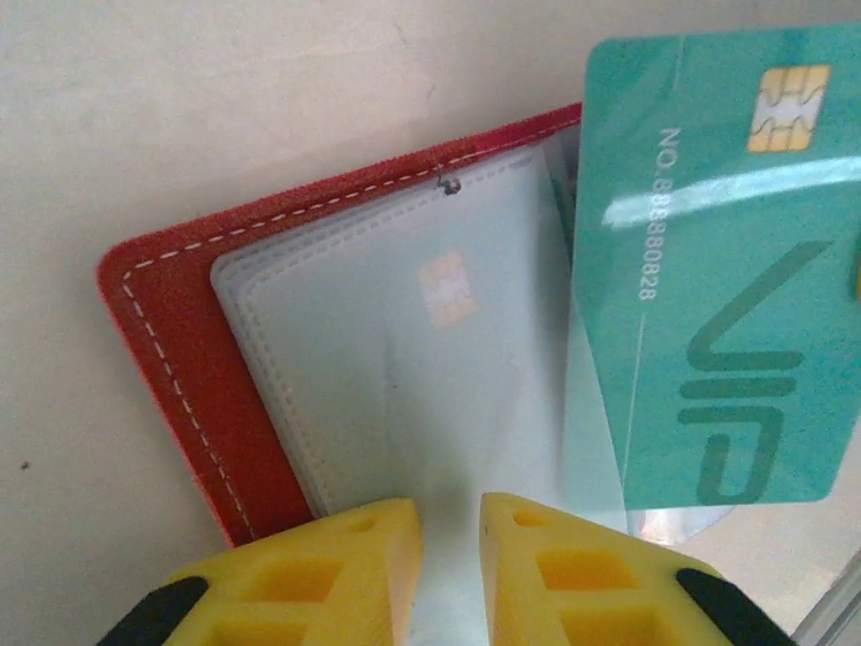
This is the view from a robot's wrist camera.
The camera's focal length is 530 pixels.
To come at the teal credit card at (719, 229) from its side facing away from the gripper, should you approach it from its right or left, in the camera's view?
right

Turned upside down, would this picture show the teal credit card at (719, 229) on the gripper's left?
yes

